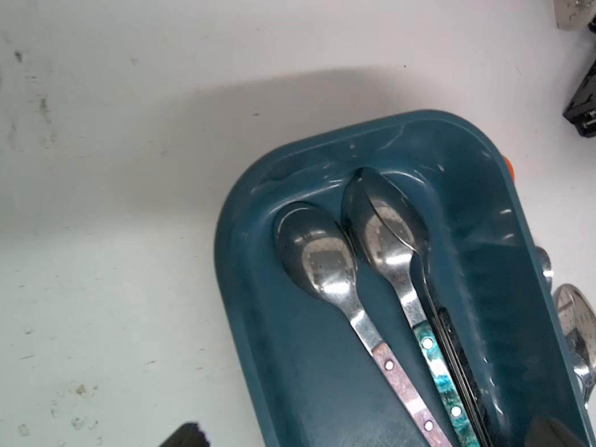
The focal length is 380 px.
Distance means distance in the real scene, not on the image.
Query: I'd like to know the distance between the spot at pixel column 391, row 372 and the spot at pixel column 389, row 64.
Result: around 19.9 centimeters
Query: depth from camera for the spot at pixel column 391, row 372
Result: around 23.2 centimeters
Query: How far away does the spot at pixel column 475, row 75 sit from the point where this was shot?
Result: around 28.1 centimeters
Query: Quick one: depth of the spot at pixel column 206, row 199?
Result: around 24.2 centimeters
Query: Give an estimate of the distance between the spot at pixel column 398, row 428 and the spot at pixel column 138, row 141.
Result: around 22.6 centimeters
